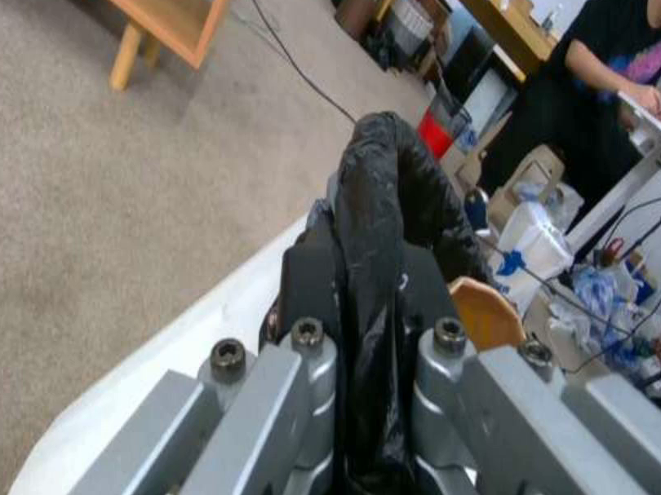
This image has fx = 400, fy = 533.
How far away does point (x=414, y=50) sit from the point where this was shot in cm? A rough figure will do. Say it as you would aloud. two hundred ninety-six centimetres
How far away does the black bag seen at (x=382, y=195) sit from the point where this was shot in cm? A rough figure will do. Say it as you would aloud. eleven centimetres
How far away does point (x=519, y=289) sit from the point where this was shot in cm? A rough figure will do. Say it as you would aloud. one hundred sixty-nine centimetres
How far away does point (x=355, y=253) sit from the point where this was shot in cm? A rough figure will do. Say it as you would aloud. eleven centimetres
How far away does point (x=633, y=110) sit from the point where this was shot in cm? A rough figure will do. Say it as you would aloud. one hundred sixty-five centimetres
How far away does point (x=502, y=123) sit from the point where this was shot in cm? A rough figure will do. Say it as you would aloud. two hundred twenty-one centimetres
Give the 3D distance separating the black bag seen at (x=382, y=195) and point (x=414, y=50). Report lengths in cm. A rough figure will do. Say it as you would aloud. three hundred eleven centimetres
